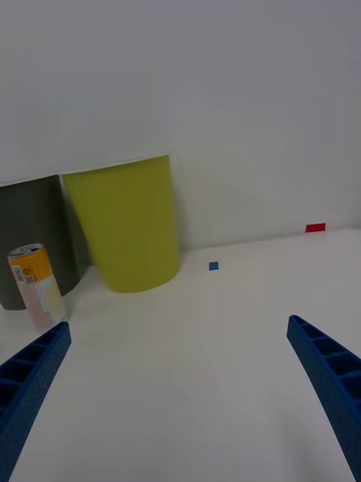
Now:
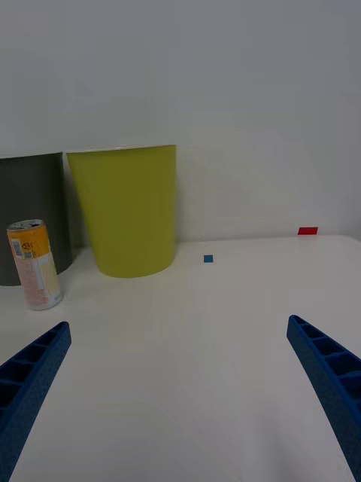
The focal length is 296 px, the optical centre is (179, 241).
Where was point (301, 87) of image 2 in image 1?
[292, 83]
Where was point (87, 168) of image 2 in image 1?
[81, 188]
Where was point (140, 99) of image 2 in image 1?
[131, 113]
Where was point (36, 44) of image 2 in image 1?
[26, 72]
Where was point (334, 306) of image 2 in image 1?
[344, 307]
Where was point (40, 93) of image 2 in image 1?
[34, 118]
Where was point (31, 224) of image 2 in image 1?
[31, 249]
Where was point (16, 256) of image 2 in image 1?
[18, 281]
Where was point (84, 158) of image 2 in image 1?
[77, 178]
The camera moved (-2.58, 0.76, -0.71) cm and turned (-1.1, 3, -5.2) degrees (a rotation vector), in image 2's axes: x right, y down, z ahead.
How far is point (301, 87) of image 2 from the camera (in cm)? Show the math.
Match in image 1: (292, 83)
Lens distortion: small
Without the rotation = (292, 83) rotated by (1.1, -3, 5.2) degrees = (289, 89)
Shift in x = 289 - 301 = -12 px
Pixels from centre = 289 - 179 = 110 px
Depth = (focal length * move right - pixels from centre * move ahead) / shift = (296 * (-2.58) - 110 * (-0.71)) / (-12) = (-763.68 - (-78.1)) / (-12) = -685.58 / (-12) = 57.1 cm
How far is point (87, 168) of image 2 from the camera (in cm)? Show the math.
Match in image 1: (81, 188)
Lens distortion: small
Without the rotation = (81, 188) rotated by (1.1, -3, 5.2) degrees = (69, 171)
Shift in x = 69 - 87 = -18 px
Pixels from centre = 69 - 179 = -110 px
Depth = (focal length * move right - pixels from centre * move ahead) / shift = (296 * (-2.58) - (-110) * (-0.71)) / (-18) = (-763.68 - 78.1) / (-18) = -841.78 / (-18) = 46.8 cm
